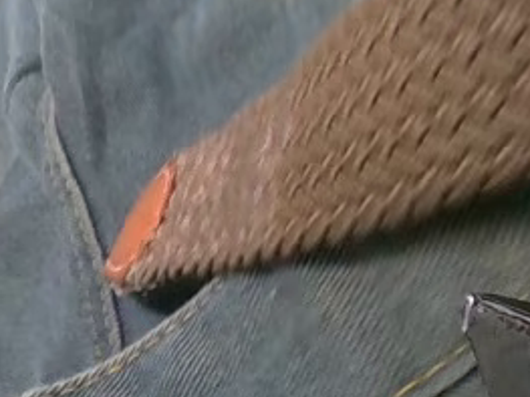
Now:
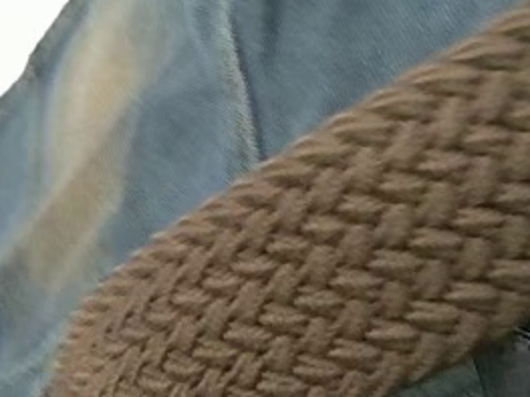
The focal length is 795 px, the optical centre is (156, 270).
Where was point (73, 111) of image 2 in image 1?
out of view
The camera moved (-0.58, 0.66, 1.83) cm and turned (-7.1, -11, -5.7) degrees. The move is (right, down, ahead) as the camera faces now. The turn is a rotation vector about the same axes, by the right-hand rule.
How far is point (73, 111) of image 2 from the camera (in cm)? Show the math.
In image 1: out of view, so can't triangulate
Depth by eye ~ 36.0 cm
